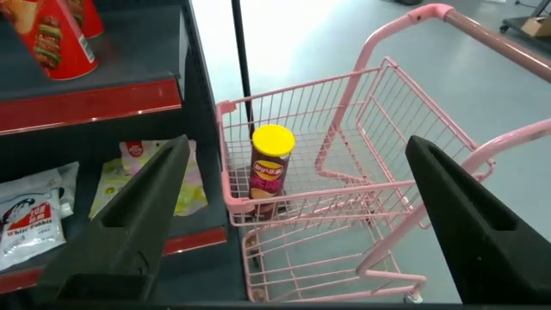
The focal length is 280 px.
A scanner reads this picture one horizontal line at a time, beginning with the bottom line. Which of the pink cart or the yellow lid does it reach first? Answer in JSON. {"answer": "the pink cart"}
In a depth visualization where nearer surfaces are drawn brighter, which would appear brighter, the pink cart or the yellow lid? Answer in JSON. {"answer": "the yellow lid"}
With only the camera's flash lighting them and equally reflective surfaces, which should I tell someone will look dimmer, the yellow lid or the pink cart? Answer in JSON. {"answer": "the pink cart"}
